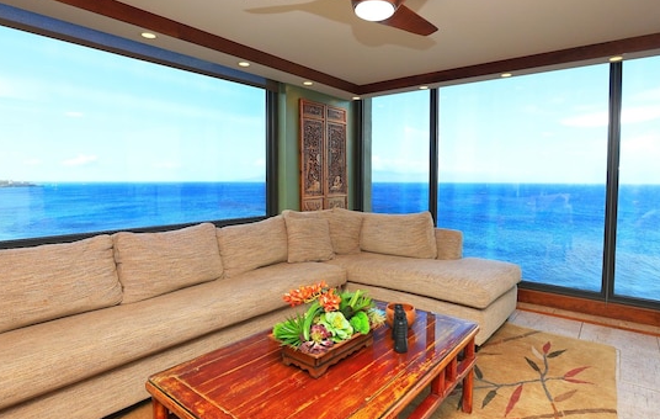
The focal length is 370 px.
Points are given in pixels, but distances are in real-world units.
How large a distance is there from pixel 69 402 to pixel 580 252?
4415 mm

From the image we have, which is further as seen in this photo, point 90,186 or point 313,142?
point 313,142

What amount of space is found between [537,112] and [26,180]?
4754 mm

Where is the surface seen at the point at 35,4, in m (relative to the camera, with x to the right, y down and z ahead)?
(-1.87, -1.31, 2.41)

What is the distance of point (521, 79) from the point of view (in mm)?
4005

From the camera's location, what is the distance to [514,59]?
3506mm

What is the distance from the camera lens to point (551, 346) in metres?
2.80

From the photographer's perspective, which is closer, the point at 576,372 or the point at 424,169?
the point at 576,372

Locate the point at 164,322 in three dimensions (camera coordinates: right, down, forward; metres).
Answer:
(-0.95, 0.65, 2.18)

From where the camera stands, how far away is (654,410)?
6.57 feet

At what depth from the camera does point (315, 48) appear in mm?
3352

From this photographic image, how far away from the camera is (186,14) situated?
2.70m

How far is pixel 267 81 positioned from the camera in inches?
169

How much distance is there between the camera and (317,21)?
9.04 ft

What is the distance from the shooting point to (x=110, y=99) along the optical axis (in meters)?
3.18

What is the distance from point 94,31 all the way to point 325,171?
2.77m

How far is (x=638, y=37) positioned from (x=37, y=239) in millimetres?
4998

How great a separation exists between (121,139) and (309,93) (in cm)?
226

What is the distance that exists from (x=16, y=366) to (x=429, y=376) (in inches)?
71.2

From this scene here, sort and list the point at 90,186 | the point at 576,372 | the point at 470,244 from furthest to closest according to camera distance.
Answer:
the point at 470,244 > the point at 90,186 > the point at 576,372

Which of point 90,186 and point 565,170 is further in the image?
point 565,170

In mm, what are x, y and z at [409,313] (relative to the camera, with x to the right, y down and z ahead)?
(446, 579, 2027)

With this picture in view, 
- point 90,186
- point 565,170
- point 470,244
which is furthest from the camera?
point 470,244
